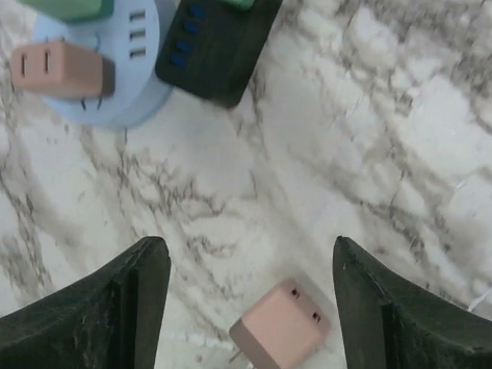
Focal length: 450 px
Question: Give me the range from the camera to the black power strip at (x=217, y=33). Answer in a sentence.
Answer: It's about 10.4 inches away.

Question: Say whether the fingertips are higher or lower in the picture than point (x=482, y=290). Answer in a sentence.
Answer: In the picture, the fingertips appear higher than point (x=482, y=290).

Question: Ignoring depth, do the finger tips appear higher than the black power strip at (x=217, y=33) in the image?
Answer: No.

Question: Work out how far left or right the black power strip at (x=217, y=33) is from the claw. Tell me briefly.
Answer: For the black power strip at (x=217, y=33): 0.9 inches left.

